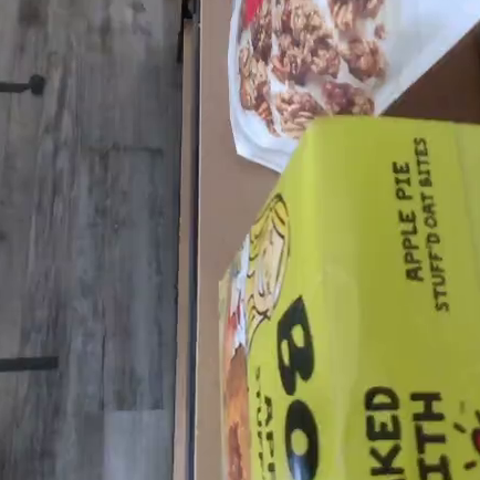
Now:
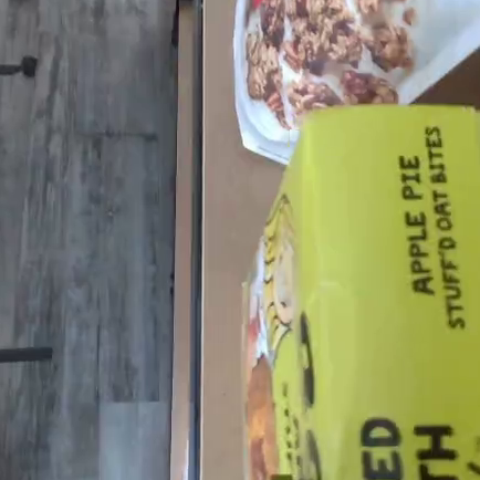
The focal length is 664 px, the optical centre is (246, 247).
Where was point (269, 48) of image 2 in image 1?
[258, 62]
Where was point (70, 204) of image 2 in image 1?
[76, 216]
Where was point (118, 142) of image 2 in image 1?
[124, 156]
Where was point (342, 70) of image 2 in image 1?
[323, 81]
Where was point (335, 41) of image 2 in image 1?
[316, 55]
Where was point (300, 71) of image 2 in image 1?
[286, 82]
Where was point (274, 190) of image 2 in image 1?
[268, 191]
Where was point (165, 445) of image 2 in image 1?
[168, 453]
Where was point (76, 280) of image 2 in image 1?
[82, 291]
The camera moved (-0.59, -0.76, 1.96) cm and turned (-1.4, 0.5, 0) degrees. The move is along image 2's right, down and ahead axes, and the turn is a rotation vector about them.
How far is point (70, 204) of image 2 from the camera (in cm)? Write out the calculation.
In image 1: (76, 216)
Lens distortion: small
Corrected for the turn = (76, 216) rotated by (1.4, -0.5, 0) degrees = (70, 200)
Shift in y = 200 - 204 = -4 px, too small to triangulate
Depth by eye: about 103.4 cm
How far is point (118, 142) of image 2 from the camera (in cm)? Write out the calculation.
In image 1: (124, 156)
Lens distortion: small
Corrected for the turn = (124, 156) rotated by (1.4, -0.5, 0) degrees = (118, 139)
Shift in y = 139 - 142 = -3 px, too small to triangulate
Depth by eye: about 107.6 cm
